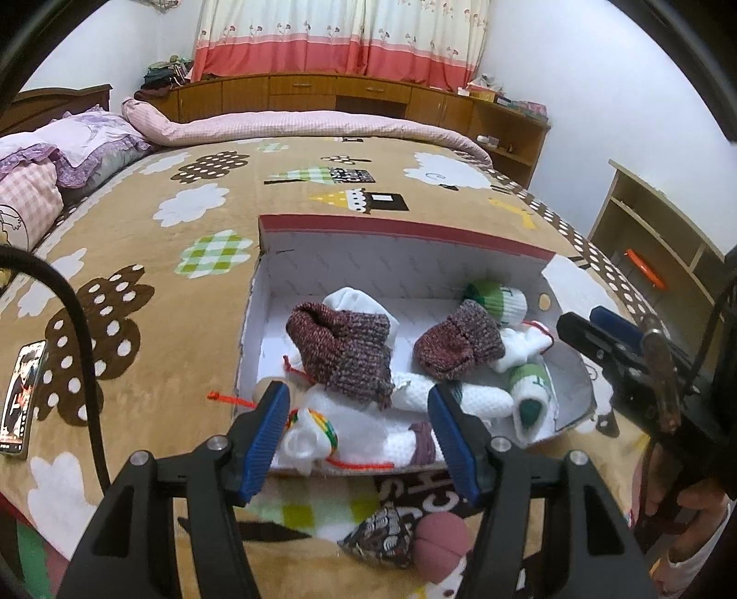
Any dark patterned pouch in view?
Yes
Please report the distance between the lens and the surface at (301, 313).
16.2 centimeters
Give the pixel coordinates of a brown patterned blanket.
(160, 323)
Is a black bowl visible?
No
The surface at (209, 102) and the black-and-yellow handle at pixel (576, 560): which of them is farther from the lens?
No black-and-yellow handle in view, so I can't say.
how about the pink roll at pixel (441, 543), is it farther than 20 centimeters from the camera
No
